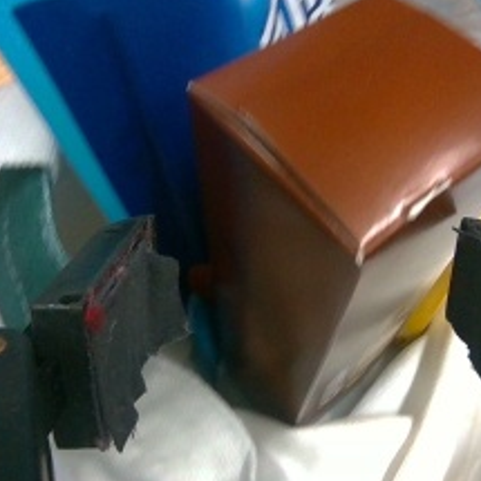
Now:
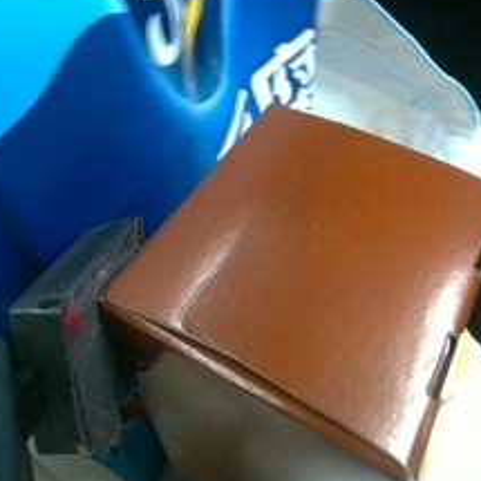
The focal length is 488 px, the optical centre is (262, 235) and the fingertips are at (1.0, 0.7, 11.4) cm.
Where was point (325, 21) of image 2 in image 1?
out of view
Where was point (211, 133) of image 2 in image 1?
[254, 19]
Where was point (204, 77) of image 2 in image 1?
out of view
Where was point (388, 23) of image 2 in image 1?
out of view
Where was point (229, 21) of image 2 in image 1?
out of view
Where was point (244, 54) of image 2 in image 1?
out of view
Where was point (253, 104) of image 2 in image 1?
[284, 4]
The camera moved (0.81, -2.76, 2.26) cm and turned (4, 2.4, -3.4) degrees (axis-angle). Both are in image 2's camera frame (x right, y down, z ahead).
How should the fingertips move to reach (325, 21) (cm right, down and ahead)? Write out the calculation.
Same point in image 1: out of view, so can't triangulate
Estimated depth ≈ 20.9 cm
Right of the camera = (x - centre x) · depth / focal length = (325 - 262) · 20.9 / 488 = 2.7 cm
Down from the camera = (y - centre y) · depth / focal length = (21 - 235) · 20.9 / 488 = -9.2 cm
From the fingertips = (right, down, depth) - fingertips = (2.7, -9.2, 20.9) - (1.0, 0.7, 11.4) = (1.7, -9.9, 9.5) cm
Between the fingers? no
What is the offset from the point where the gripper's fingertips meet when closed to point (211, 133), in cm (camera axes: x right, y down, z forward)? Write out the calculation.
Same point in image 1: (254, 19)
Lens distortion: small
Without the rotation = (254, 19) rotated by (-4, -2.4, 3.4) degrees = (246, 58)
Shift in y = 58 - 133 = -75 px
Pixels from centre = 58 - 235 = -177 px
Depth = (focal length · move down - pixels from centre · move ahead) / shift = (488 · (-2.76) - (-177) · 2.26) / (-75) = (-1346.88 - (-400.02)) / (-75) = -946.86 / (-75) = 12.6 cm
Right of the camera = (x - centre x) · depth / focal length = (211 - 262) · 12.6 / 488 = -1.3 cm
Down from the camera = (y - centre y) · depth / focal length = (133 - 235) · 12.6 / 488 = -2.6 cm
From the fingertips = (right, down, depth) - fingertips = (-1.3, -2.6, 12.6) - (1.0, 0.7, 11.4) = (-2.3, -3.3, 1.2) cm
Between the fingers? no
